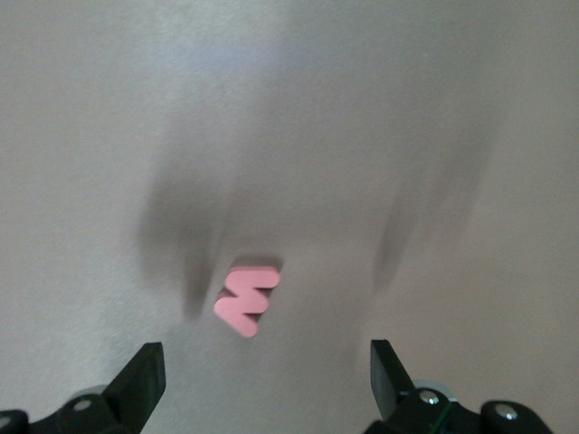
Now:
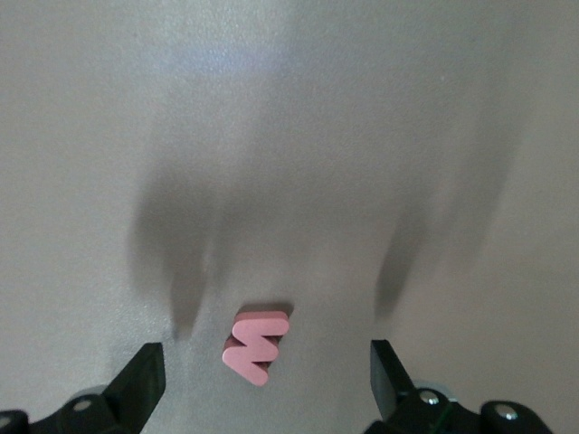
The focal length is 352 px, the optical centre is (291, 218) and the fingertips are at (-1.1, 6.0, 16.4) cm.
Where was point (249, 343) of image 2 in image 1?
[241, 295]
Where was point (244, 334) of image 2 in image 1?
[237, 286]
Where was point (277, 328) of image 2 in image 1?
[268, 281]
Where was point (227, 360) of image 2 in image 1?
[219, 310]
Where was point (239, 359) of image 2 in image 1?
[230, 310]
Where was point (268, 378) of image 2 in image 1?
[257, 330]
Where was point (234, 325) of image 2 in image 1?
[228, 275]
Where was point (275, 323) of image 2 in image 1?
[266, 275]
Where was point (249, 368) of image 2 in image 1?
[239, 319]
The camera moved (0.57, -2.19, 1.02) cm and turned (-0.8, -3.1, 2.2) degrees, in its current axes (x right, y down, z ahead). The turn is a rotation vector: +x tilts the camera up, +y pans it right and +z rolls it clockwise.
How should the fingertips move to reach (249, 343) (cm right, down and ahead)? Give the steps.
Match in image 1: (241, 295)
Lens distortion: small
Without the rotation = (241, 295) rotated by (0.8, 3.1, -2.2) degrees = (263, 291)
Shift in y = 291 − 343 = -52 px
Pixels from centre = 291 − 218 = 73 px
Depth = (focal length × move down − pixels from centre × move ahead) / shift = (352 × (-2.19) − 73 × 1.02) / (-52) = (-770.88 − 74.46) / (-52) = -845.34 / (-52) = 16.3 cm
Right of the camera = (x − centre x) × depth / focal length = (249 − 291) × 16.3 / 352 = -1.9 cm
Down from the camera = (y − centre y) × depth / focal length = (343 − 218) × 16.3 / 352 = 5.8 cm
From the fingertips = (right, down, depth) − fingertips = (-1.9, 5.8, 16.3) − (-1.1, 6.0, 16.4) = (-0.8, -0.2, -0.1) cm
Between the fingers? yes
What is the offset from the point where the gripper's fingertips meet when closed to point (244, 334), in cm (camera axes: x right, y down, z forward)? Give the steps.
Match in image 1: (237, 286)
Lens distortion: small
Without the rotation = (237, 286) rotated by (0.8, 3.1, -2.2) degrees = (259, 282)
Shift in y = 282 − 334 = -52 px
Pixels from centre = 282 − 218 = 64 px
Depth = (focal length × move down − pixels from centre × move ahead) / shift = (352 × (-2.19) − 64 × 1.02) / (-52) = (-770.88 − 65.28) / (-52) = -836.16 / (-52) = 16.1 cm
Right of the camera = (x − centre x) × depth / focal length = (244 − 291) × 16.1 / 352 = -2.1 cm
Down from the camera = (y − centre y) × depth / focal length = (334 − 218) × 16.1 / 352 = 5.3 cm
From the fingertips = (right, down, depth) − fingertips = (-2.1, 5.3, 16.1) − (-1.1, 6.0, 16.4) = (-1.0, -0.7, -0.3) cm
Between the fingers? yes
